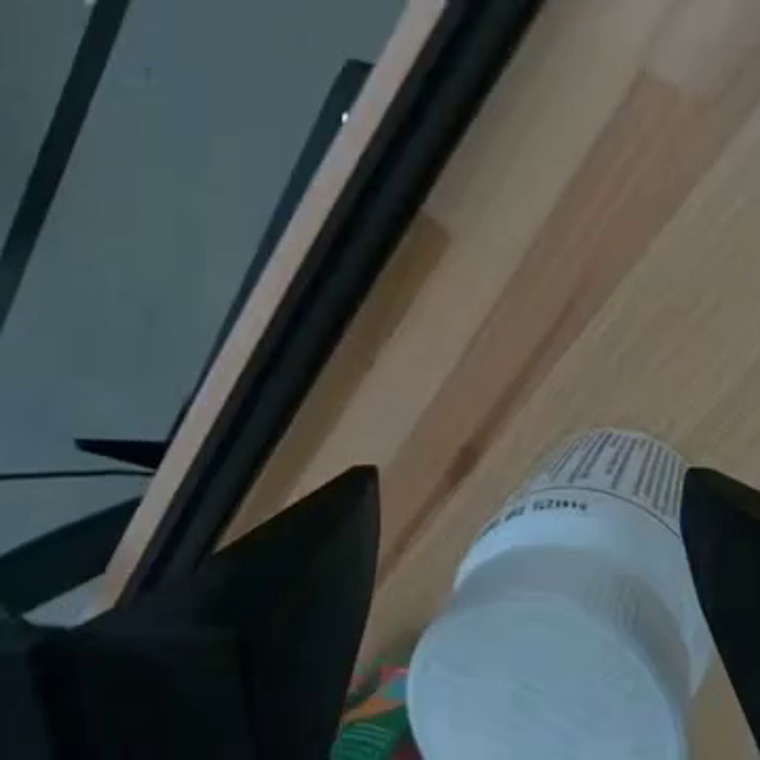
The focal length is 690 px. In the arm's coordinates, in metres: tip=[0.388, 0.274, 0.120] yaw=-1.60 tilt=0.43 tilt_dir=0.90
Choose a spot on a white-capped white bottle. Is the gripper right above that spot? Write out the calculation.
White-capped white bottle: pixel (564, 632)
Going straight down, the gripper lands at: (576, 474)
Error right in the picture: about 0.005 m
Error up in the picture: about -0.016 m
Picture right, in the arm's axes = (cos(yaw), sin(yaw)) = (cos(-1.60), sin(-1.60)) = (-0.029, -1.000)
Picture up, in the arm's axes = (-sin(yaw), cos(yaw)) = (1.000, -0.029)
Move = error right * picture right + error up * picture up = 0.005 * (-0.029, -1.000) + (-0.016) * (1.000, -0.029) = (-0.016, -0.005) m
Target = tip + move = (0.388, 0.274) + (-0.016, -0.005) = (0.372, 0.269) m
Length of the move = sqrt((-0.016)^2 + (-0.005)^2) = 0.017 m
Lined up (within 0.02 m)? 0.017 < 0.02, so yes
